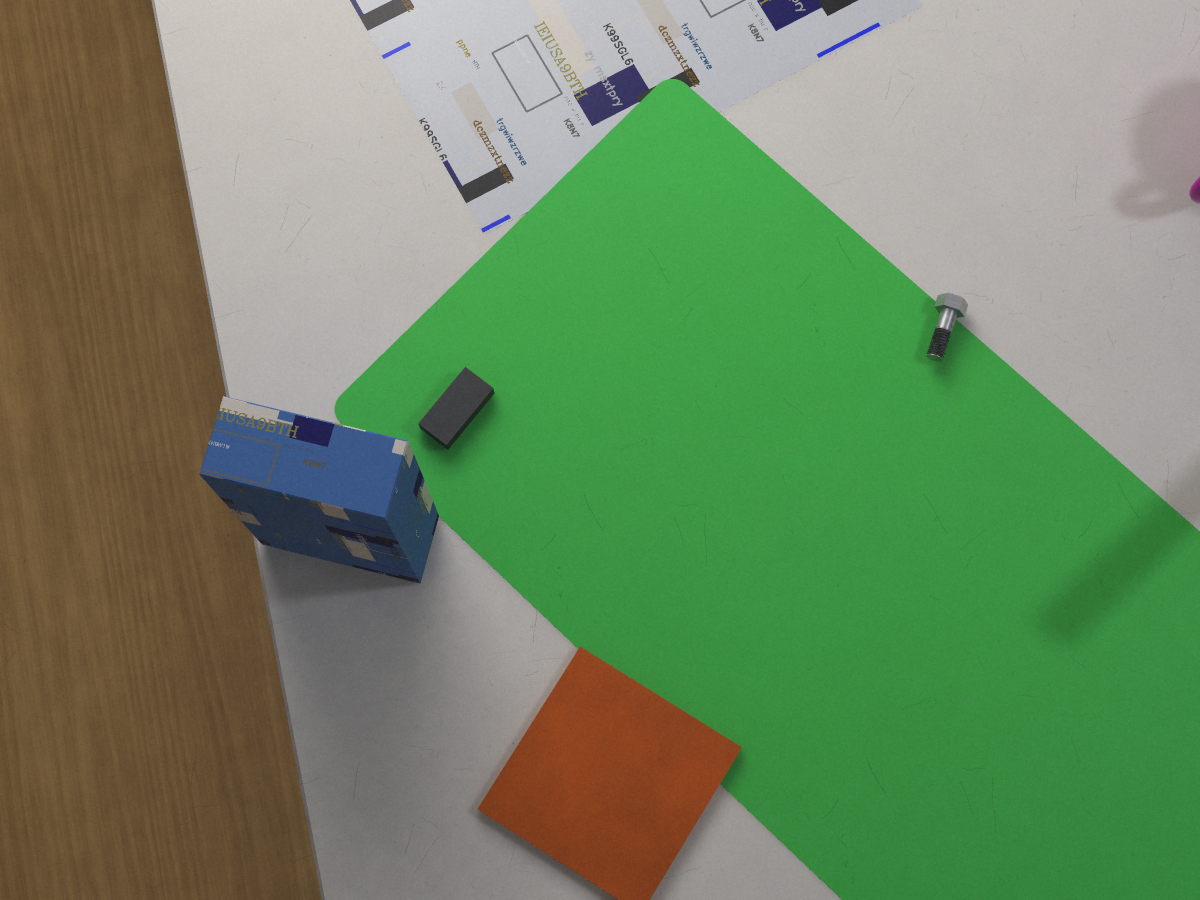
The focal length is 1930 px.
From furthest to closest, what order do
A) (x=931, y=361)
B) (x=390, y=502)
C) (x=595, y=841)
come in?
(x=931, y=361), (x=595, y=841), (x=390, y=502)

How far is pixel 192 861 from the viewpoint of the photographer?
1.78 m

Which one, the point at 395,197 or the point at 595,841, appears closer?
the point at 595,841

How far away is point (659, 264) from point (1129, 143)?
0.29m

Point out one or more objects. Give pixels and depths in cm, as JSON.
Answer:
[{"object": "block", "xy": [456, 408], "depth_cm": 108.1}, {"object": "box", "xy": [322, 488], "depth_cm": 90.6}]

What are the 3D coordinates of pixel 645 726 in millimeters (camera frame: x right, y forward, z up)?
(25, 1044, -149)

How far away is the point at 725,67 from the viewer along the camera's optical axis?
3.751 feet

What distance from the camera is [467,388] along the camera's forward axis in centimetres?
108.4

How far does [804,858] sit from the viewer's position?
1.03m

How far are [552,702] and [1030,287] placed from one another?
14.27 inches

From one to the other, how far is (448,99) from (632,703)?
1.220 ft

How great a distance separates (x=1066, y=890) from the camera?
1.03 m

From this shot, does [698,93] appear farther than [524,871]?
Yes

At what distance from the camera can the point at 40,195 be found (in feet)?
6.38

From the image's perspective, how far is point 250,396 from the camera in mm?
1096

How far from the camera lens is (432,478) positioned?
1.08m

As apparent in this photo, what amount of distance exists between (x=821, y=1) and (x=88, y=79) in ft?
3.46

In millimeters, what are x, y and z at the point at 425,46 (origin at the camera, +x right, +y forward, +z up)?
(-104, 1148, 240)
